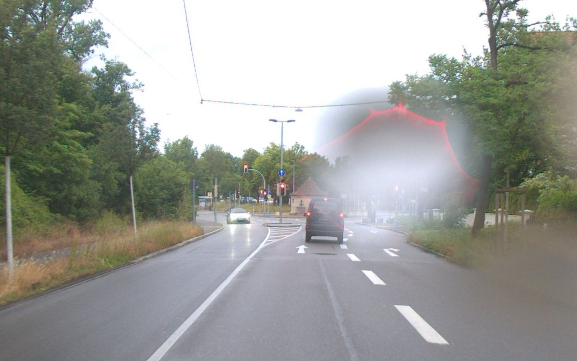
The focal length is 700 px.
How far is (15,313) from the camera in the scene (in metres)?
10.3

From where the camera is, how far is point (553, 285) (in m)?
14.2

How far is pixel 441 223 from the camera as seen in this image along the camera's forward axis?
2886 cm

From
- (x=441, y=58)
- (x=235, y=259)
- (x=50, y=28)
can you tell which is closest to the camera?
(x=50, y=28)

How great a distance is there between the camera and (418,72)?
929 inches

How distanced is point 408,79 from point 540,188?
11.0m

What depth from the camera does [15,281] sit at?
12692mm

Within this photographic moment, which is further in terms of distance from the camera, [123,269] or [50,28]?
[123,269]

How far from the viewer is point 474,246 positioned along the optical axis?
20.0 meters

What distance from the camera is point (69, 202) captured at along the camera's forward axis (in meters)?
33.9

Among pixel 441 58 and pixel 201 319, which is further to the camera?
pixel 441 58

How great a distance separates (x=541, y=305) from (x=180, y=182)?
43648 mm

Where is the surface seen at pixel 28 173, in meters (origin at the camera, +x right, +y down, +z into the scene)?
(-11.41, -0.28, 31.48)

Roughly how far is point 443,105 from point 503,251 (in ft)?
16.1

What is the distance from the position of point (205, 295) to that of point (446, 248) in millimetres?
12384

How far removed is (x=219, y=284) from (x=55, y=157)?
23068mm

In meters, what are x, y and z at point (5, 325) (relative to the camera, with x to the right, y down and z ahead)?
(-3.77, 1.84, 9.52)

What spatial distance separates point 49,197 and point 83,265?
17.9 meters

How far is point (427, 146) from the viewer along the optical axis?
51909 mm

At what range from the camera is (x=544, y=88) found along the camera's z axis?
18.4 metres

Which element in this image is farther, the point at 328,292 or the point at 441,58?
the point at 441,58

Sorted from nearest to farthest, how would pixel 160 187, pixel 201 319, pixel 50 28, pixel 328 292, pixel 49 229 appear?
pixel 201 319
pixel 328 292
pixel 50 28
pixel 49 229
pixel 160 187

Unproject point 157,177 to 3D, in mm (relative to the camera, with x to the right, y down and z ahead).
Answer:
(-9297, -188, 50402)
